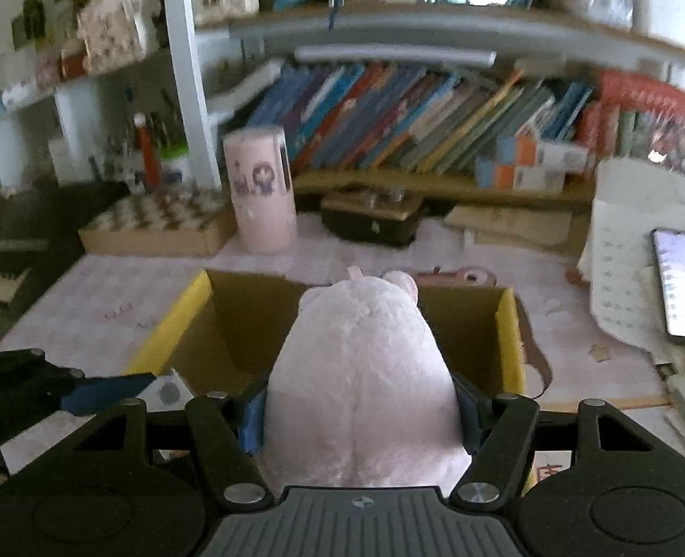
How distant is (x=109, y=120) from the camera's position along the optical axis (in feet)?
2.780

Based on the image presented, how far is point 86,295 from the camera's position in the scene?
1.661 ft

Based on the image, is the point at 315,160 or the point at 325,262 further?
the point at 315,160

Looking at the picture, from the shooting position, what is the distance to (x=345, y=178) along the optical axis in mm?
656

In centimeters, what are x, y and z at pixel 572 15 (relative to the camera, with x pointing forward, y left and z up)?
(38.7, -30.9, 36.1)

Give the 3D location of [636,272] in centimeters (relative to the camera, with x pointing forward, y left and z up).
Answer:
(37.3, -34.2, 0.8)

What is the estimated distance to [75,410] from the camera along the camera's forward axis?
0.490ft

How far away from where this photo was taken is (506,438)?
7.2 cm

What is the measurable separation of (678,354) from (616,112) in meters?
0.439

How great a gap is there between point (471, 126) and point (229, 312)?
1.597 feet

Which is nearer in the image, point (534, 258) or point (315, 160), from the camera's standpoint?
point (534, 258)

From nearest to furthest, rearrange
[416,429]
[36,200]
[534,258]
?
[416,429], [534,258], [36,200]

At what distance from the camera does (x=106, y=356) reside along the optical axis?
0.399 meters

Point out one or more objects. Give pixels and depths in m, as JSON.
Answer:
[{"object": "pink-clothed counter", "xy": [108, 281], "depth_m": 0.531}]

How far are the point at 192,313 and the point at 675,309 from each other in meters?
0.471

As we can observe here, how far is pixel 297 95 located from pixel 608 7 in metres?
0.516

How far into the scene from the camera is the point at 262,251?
544mm

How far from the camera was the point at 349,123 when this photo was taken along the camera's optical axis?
0.636 meters
